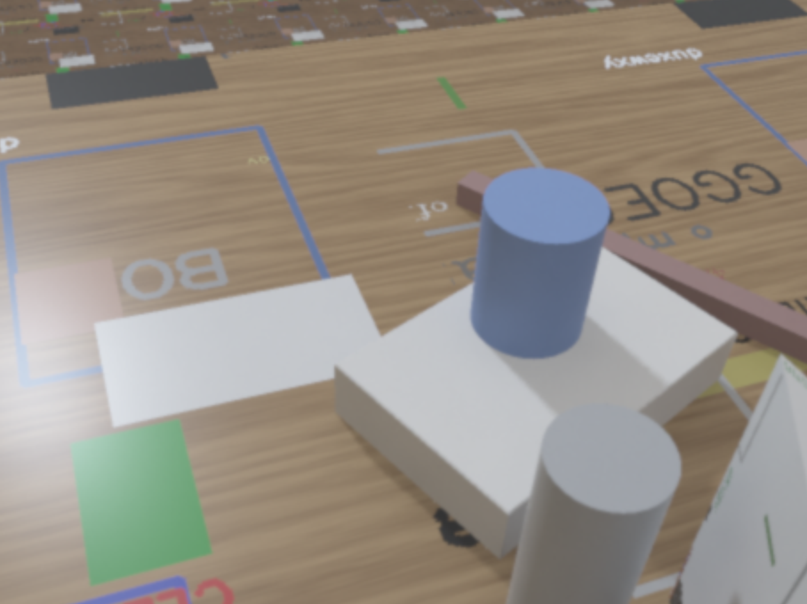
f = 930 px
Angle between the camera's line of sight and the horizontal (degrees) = 42°
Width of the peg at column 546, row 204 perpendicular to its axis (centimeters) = 3.6 cm
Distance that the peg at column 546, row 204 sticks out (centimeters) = 4.4 cm
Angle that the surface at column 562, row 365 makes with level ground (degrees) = 1°
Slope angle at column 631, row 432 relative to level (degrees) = 0°
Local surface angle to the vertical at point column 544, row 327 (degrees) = 0°
